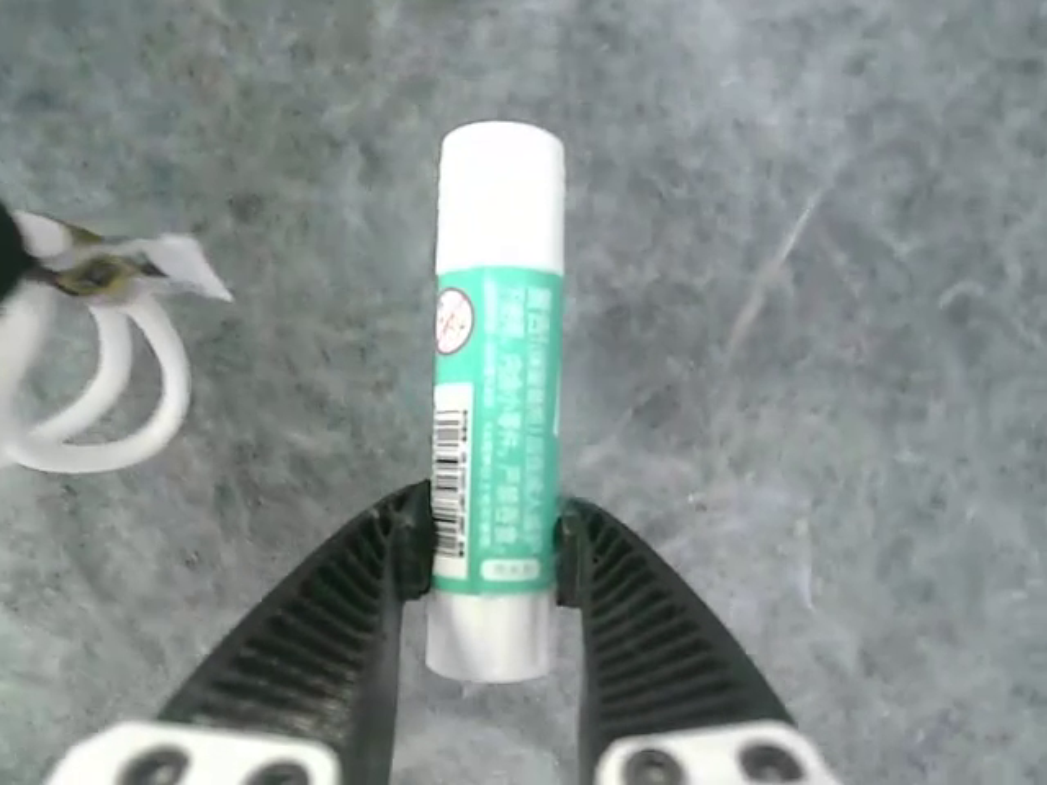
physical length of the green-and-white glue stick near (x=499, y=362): 93 millimeters
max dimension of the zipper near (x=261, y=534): zipper not visible
